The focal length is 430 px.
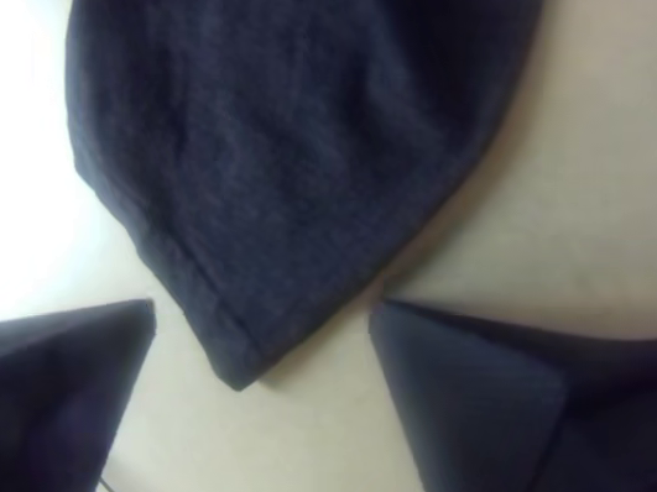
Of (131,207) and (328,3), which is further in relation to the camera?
(131,207)

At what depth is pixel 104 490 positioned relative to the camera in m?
0.293

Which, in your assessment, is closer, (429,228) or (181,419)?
(429,228)

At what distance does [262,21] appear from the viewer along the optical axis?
0.366ft

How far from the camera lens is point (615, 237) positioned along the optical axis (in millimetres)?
86

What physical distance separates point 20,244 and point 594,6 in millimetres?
338

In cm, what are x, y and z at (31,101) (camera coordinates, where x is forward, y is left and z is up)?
(19.6, 17.5, 8.3)

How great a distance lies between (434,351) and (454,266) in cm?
3.0

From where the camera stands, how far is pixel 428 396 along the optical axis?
0.088m

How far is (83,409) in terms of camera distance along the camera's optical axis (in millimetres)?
72

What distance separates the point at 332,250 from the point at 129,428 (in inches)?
7.63

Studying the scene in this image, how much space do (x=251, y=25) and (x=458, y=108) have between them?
0.067 m

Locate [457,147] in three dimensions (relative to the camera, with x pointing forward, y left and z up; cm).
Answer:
(9.7, -3.1, 2.3)

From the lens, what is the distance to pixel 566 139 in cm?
8.6

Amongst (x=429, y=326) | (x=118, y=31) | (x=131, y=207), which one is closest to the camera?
(x=429, y=326)

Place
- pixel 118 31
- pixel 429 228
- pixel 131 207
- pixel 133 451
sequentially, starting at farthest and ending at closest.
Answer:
pixel 133 451 > pixel 131 207 > pixel 118 31 > pixel 429 228

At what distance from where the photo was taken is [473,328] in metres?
0.077

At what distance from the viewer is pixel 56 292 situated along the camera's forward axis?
22.9 centimetres

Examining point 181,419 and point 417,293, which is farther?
point 181,419

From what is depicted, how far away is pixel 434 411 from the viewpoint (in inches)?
3.38

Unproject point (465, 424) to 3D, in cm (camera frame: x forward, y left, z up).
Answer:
(7.4, -2.7, -3.5)

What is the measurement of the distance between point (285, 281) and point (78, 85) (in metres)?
0.112

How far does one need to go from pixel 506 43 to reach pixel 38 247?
0.900 feet
